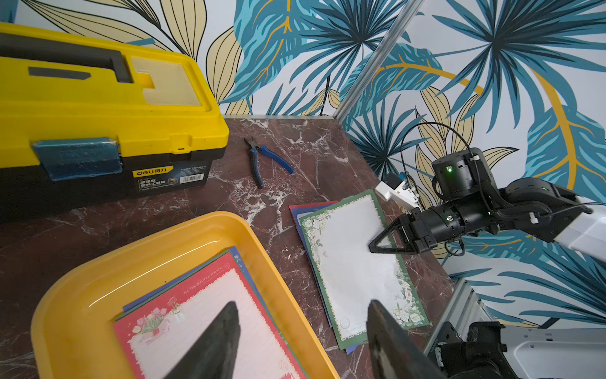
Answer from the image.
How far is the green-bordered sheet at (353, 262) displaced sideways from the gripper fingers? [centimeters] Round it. right: 10
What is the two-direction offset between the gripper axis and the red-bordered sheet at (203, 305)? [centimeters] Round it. left: 15, down: 21
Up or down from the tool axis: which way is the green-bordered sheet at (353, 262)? down
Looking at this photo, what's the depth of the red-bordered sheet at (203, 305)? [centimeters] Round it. 33
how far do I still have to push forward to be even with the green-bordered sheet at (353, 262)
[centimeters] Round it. 24
